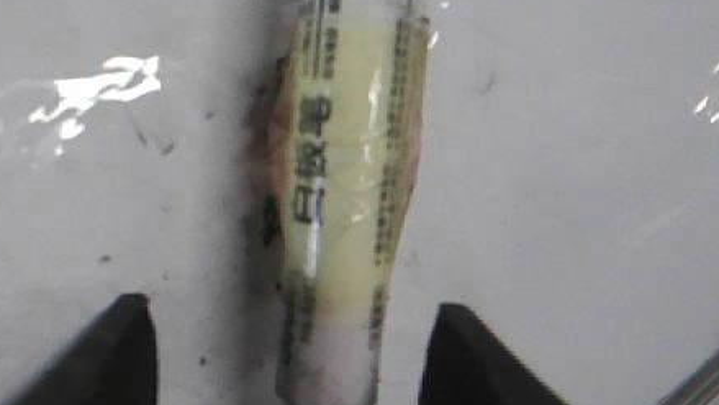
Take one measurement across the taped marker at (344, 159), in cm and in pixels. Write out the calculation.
True size ≈ 2.2 cm
Edge pixels: (271, 152), (416, 167)
Apparent size = √((416 − 271)² + (167 − 152)²) = 146 px
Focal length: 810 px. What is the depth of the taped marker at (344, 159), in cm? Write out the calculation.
Depth = focal length × true size / apparent size = 810 × 2.2 / 146 = 12.2 cm
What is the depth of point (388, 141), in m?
0.11
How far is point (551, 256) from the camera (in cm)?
17.4
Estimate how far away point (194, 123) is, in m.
0.13
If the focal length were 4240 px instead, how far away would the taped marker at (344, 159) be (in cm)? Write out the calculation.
Depth = focal length × true size / apparent size = 4240 × 2.2 / 146 = 63.9 cm
